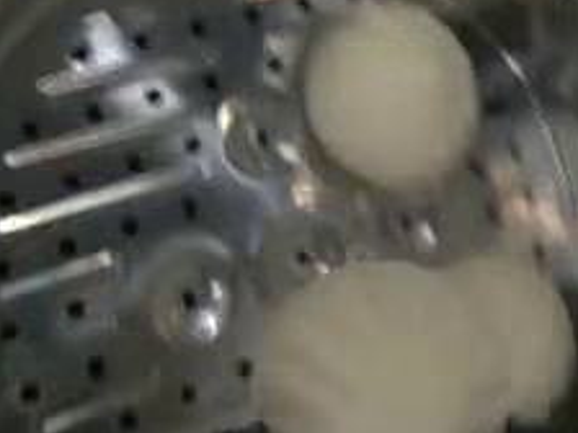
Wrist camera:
Is the surface at 143,63 more than 6in from where the picture was taken?
Yes.
Is the surface at 210,70 more than 8in from where the picture was taken?
Yes.
Is the surface at 39,292 more than 5.4in from where the picture was taken?
Yes.
Is the surface at 76,233 more than 20in from where the picture was taken?
No.
Is the surface at 517,27 more than 10in from where the picture was taken?
Yes.
Is the surface at 112,78 more than 8in from where the picture was taken?
Yes.
